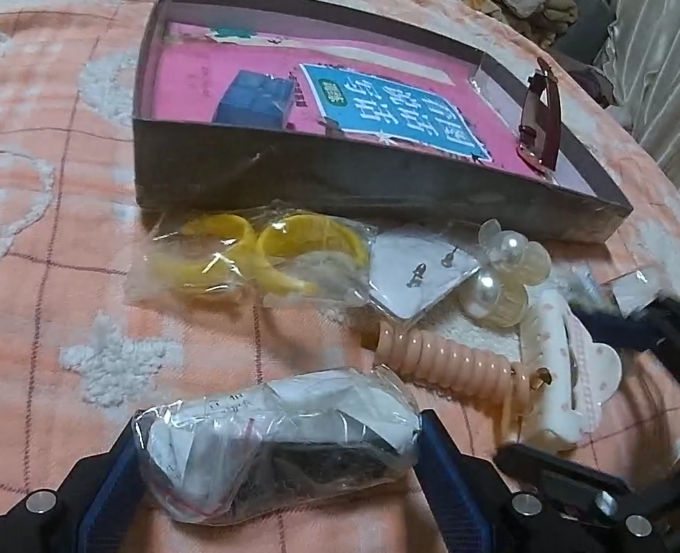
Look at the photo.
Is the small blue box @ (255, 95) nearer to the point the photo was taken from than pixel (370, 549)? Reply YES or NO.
NO
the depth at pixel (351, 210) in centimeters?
18.1 centimeters, roughly.
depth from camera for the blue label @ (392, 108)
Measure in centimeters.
26.2 centimeters, roughly.
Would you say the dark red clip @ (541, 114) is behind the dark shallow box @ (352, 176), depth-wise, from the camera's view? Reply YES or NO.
YES
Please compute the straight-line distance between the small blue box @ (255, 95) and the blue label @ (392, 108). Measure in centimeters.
That's roughly 11.5 centimeters.
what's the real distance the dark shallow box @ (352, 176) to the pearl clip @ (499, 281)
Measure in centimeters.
roughly 7.8 centimeters
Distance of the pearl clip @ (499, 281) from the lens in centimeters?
17.8 centimeters from the camera.
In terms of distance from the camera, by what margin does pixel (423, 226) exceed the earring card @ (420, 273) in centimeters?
My estimate is 3.8 centimeters.
